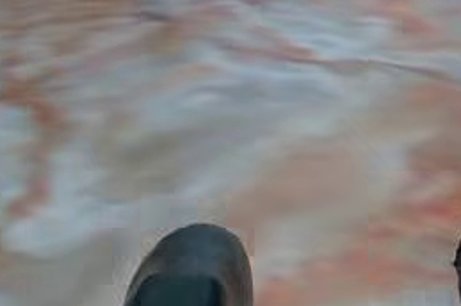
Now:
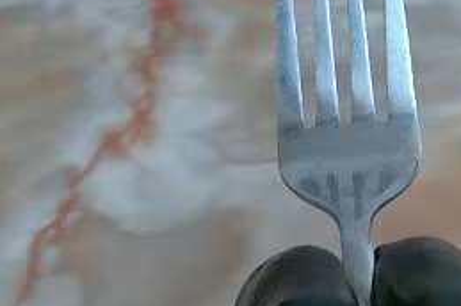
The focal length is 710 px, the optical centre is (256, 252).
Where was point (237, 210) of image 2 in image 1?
[117, 231]
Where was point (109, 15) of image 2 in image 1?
out of view
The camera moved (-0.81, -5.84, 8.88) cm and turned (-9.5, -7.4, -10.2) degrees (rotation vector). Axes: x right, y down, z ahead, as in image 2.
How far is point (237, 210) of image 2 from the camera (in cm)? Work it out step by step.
In image 1: (117, 231)
Lens distortion: small
With the camera's turn undone = (117, 231) rotated by (9.5, 7.4, 10.2) degrees = (225, 97)
Disparity in y = 97 - 210 = -113 px
Pixels from centre = 97 - 252 = -155 px
Depth = (focal length * move down - pixels from centre * move ahead) / disparity = (710 * (-5.84) - (-155) * 8.88) / (-113) = (-4146.4 - (-1376.4)) / (-113) = -2770 / (-113) = 24.5 cm
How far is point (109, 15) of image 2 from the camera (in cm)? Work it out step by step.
In image 1: out of view, so can't triangulate
Depth by eye: about 38.4 cm
